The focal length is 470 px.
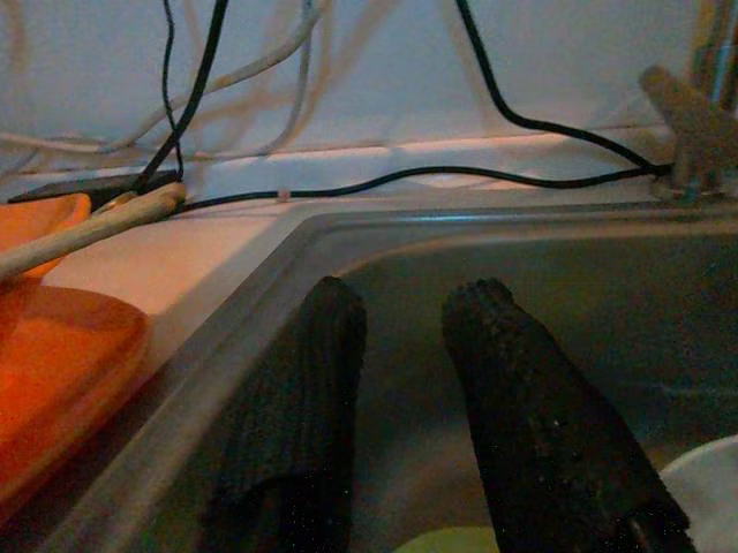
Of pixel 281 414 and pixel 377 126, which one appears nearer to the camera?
pixel 281 414

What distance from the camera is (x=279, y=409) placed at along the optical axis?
6.3 centimetres

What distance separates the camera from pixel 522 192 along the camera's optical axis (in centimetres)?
33.7

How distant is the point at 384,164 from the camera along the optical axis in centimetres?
37.3

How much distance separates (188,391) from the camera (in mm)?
162

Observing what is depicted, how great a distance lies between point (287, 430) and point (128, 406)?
0.12 metres

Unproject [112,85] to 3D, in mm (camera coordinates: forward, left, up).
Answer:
(385, 216, 157)

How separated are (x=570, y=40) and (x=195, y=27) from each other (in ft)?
0.90

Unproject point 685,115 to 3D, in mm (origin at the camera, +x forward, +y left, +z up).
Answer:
(249, -172, 85)

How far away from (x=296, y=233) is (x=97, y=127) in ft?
0.77

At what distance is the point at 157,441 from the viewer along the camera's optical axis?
141 mm

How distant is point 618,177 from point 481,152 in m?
0.10

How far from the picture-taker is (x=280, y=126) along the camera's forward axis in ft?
1.25

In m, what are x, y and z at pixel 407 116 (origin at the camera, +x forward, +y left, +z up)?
(0.360, -0.030, 0.121)

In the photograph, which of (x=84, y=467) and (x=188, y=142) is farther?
(x=188, y=142)

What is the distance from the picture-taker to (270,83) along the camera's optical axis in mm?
365

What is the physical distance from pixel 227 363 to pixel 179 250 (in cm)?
16.2

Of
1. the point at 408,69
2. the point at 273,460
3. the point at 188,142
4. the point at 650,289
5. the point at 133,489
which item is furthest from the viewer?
the point at 188,142

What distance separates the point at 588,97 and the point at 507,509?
33.0 cm

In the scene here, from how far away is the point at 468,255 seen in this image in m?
0.29

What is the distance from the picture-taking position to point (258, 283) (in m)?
0.25

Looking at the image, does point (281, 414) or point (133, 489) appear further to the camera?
point (133, 489)

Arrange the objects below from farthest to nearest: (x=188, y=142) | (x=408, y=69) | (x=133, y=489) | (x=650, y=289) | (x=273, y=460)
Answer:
(x=188, y=142) > (x=408, y=69) > (x=650, y=289) > (x=133, y=489) > (x=273, y=460)
